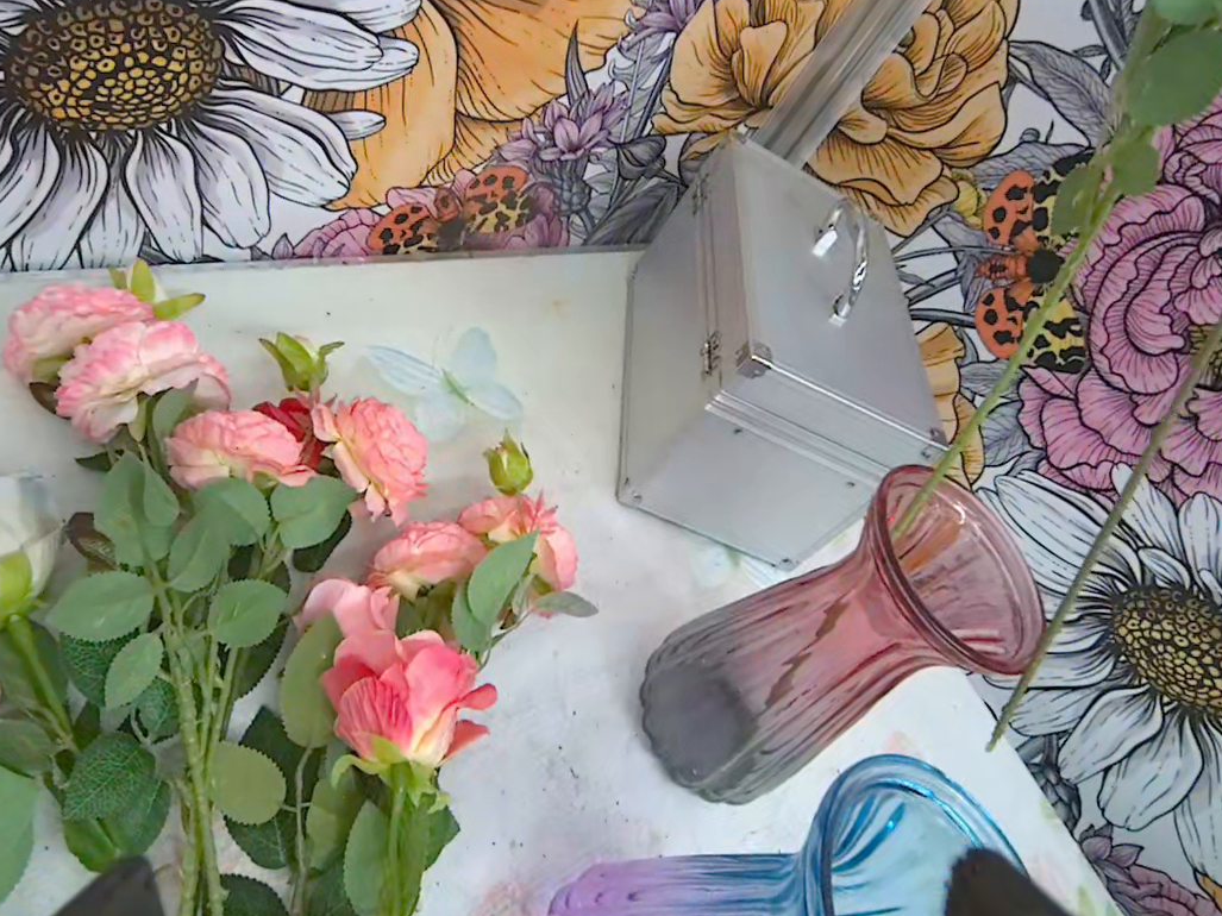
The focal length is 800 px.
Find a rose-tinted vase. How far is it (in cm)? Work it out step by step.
Location: (769, 673)
Edge pixels: (643, 719), (1014, 544)
Span in pixels = √((1014 - 643)² + (719 - 544)²) = 410 px
Real span ≈ 22.5 cm
Depth = focal length × real span / span in pixels = 800 × 22.5 / 410 = 43.9 cm
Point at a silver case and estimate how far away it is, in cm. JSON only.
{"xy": [776, 401], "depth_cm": 50.3}
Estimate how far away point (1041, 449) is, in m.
0.656
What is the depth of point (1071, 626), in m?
0.662
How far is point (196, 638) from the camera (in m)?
0.367
